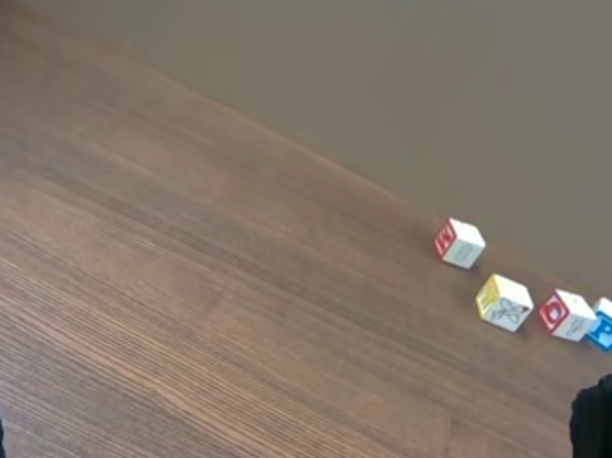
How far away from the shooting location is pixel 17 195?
1.250 ft

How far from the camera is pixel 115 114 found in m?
0.515

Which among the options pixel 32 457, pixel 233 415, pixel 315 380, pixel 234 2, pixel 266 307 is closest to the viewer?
pixel 32 457

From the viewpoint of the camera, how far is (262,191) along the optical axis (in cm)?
51.6

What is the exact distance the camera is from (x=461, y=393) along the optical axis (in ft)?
1.340

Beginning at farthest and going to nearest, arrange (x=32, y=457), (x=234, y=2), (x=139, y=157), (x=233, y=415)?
(x=234, y=2) > (x=139, y=157) > (x=233, y=415) > (x=32, y=457)

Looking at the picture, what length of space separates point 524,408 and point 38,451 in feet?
1.025

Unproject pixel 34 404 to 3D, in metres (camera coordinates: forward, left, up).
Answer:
(0.274, 0.122, -0.079)

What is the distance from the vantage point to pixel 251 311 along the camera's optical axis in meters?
0.388

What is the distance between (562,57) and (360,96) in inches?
7.39

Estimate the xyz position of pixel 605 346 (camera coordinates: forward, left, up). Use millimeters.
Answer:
(541, -263, -103)

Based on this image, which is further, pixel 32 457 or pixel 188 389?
pixel 188 389

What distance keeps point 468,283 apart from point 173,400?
1.020ft

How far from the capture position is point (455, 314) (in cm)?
48.6

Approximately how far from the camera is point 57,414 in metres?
0.276

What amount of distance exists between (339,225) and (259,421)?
0.771 ft

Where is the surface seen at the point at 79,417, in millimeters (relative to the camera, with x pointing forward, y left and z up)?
(279, 103, -85)

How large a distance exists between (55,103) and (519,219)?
44.9cm

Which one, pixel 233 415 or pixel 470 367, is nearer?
pixel 233 415

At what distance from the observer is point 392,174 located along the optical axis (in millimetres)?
625

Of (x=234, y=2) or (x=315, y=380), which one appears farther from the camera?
(x=234, y=2)

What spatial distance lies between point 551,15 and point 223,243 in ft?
1.155

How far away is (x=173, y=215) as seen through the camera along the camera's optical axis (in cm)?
43.5
